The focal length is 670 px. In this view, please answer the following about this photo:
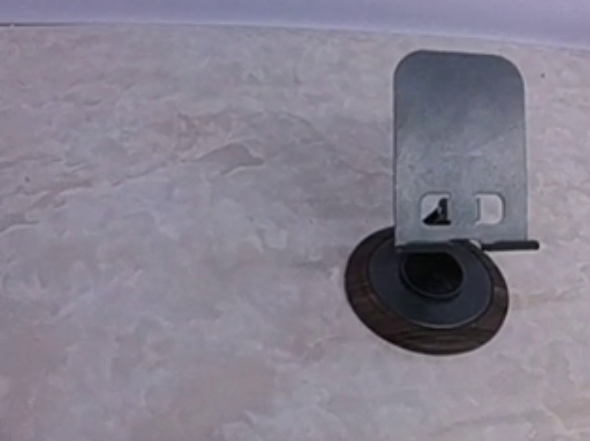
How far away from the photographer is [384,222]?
1.340 feet

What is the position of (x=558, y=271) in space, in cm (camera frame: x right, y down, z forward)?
(16.3, 3.3, 39.0)

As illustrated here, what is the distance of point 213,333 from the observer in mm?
333

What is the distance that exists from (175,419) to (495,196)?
0.186 metres

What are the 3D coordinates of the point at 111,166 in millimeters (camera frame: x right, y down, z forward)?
(-119, -34, 420)

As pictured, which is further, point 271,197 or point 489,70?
point 271,197

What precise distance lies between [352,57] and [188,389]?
352 mm

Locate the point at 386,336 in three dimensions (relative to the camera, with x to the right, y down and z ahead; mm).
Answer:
(47, 61, 340)

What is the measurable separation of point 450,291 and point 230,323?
0.120m

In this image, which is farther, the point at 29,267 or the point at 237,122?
the point at 237,122

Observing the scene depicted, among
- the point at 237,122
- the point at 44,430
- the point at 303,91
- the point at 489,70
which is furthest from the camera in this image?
the point at 303,91

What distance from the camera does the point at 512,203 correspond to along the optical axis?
313 millimetres

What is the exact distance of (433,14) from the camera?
2.049 feet

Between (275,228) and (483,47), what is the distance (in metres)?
0.335

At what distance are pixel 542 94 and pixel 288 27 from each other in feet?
0.814

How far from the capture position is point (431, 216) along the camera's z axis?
0.311 meters

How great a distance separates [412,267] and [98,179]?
0.202m

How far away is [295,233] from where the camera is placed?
394 millimetres

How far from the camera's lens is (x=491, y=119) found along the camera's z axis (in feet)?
1.023

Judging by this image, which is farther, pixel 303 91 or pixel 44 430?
pixel 303 91

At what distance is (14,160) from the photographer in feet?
1.359

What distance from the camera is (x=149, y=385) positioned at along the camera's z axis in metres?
0.306

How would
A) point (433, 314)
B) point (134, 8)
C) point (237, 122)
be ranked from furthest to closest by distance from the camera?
point (134, 8), point (237, 122), point (433, 314)
